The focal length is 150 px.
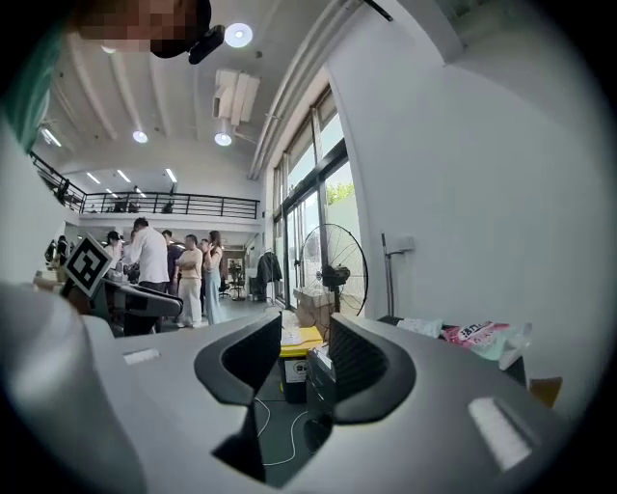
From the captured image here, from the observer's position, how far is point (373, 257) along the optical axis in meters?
1.029

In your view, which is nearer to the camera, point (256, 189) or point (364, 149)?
point (364, 149)

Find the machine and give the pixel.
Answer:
(318, 381)

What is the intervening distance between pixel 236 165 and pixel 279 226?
282.5cm

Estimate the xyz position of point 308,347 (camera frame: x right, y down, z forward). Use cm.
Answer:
(2.5, 71.3, 84.0)

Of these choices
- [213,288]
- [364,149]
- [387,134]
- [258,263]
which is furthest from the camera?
[258,263]

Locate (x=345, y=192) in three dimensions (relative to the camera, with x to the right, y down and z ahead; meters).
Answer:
(0.507, -0.603, 1.748)

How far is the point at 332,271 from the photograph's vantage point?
40.45 inches

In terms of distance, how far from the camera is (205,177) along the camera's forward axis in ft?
13.084

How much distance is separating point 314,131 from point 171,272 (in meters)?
3.670

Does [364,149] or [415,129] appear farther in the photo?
[364,149]

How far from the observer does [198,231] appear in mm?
3979

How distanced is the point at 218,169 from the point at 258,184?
1.480 meters

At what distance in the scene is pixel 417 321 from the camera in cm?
44.3

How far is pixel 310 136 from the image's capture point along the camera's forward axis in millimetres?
2571

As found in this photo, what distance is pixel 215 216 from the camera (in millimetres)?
4012

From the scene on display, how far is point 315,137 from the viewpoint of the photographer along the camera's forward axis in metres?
2.280

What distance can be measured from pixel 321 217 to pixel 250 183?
3.678 meters
